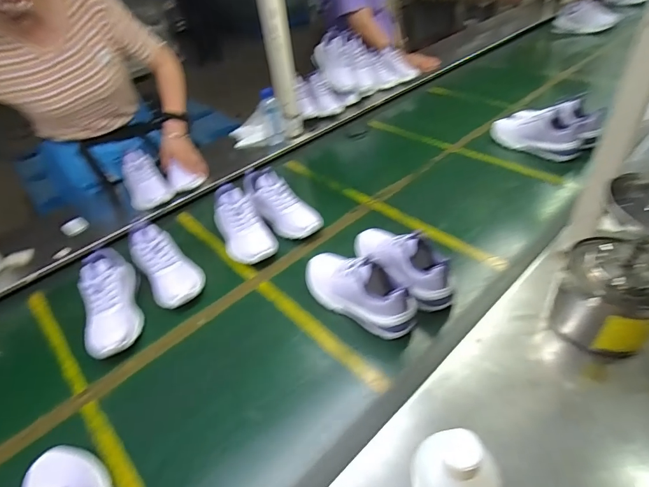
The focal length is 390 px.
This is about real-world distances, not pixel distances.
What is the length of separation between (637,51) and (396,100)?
40.09 inches

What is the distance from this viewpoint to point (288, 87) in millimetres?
1160

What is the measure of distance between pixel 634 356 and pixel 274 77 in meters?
1.056

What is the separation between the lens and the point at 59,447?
1.804 ft

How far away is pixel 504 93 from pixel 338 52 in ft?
4.600

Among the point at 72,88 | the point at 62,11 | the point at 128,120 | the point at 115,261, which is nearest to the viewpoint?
the point at 115,261

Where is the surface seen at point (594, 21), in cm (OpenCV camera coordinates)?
(124.7, -102.2, 180.2)

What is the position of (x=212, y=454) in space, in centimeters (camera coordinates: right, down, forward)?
(-17.3, 32.5, 60.1)

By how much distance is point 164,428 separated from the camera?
615 mm

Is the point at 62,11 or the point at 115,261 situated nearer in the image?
the point at 115,261

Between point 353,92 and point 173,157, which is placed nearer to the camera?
point 173,157

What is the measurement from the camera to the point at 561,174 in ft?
3.401

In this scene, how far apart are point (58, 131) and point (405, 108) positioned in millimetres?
1166

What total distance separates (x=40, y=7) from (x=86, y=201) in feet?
1.567

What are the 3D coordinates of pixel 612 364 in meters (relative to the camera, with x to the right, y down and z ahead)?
(0.427, 0.180, 0.578)

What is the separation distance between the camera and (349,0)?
1.493 meters

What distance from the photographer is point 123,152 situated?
1.119 meters

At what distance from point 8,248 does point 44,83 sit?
0.404 metres

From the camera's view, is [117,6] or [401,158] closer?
[117,6]

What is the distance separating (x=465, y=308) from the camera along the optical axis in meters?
0.693

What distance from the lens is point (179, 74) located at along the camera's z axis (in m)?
1.070

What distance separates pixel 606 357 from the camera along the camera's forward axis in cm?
58.7

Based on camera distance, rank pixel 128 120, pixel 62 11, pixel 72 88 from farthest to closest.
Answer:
pixel 128 120 → pixel 72 88 → pixel 62 11
